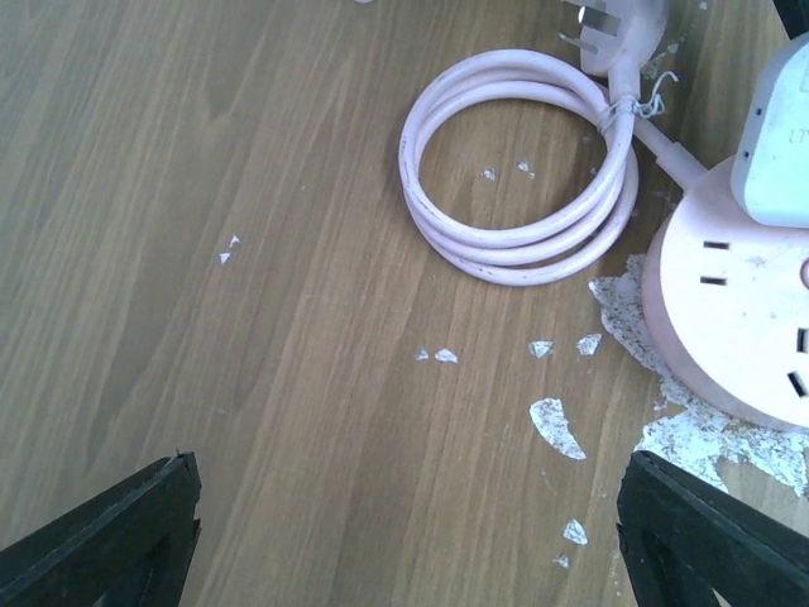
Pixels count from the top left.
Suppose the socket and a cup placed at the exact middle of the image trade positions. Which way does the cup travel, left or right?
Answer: right
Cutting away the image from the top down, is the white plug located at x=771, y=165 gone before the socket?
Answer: yes
